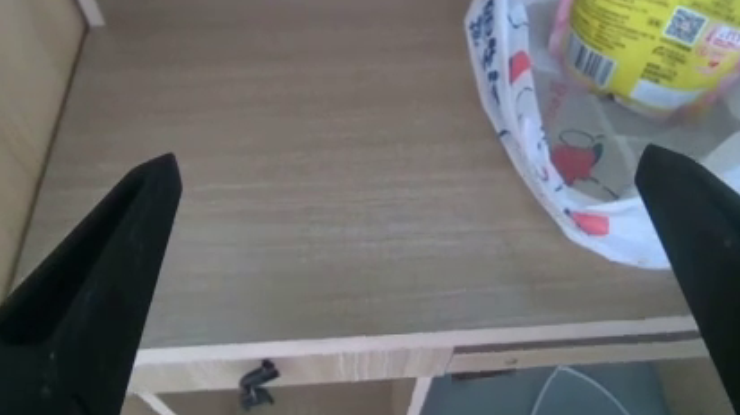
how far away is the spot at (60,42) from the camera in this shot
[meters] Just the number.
0.489
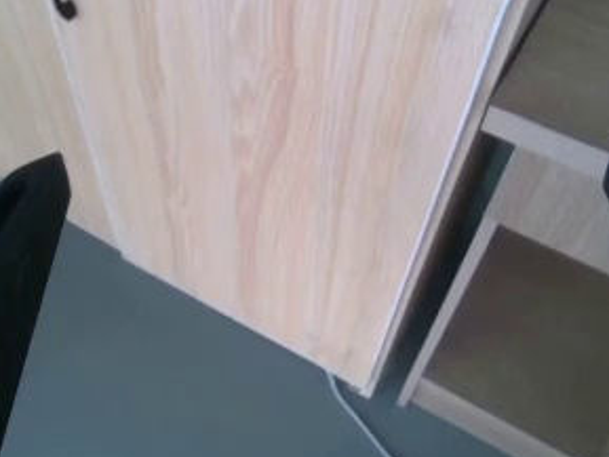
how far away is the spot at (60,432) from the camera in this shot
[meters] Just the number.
1.019
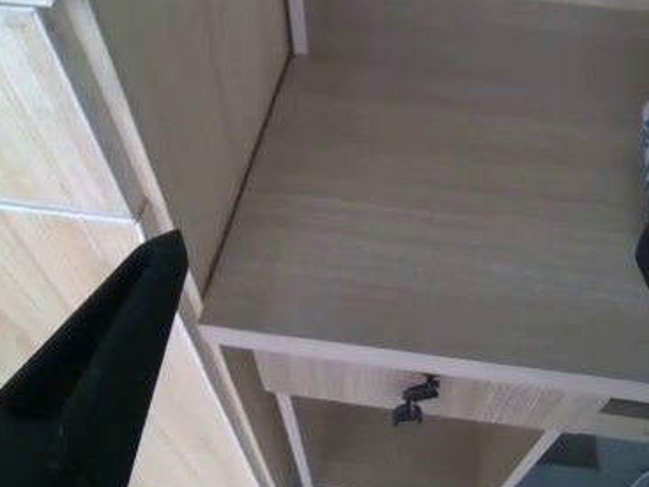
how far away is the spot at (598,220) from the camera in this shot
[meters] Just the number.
0.466
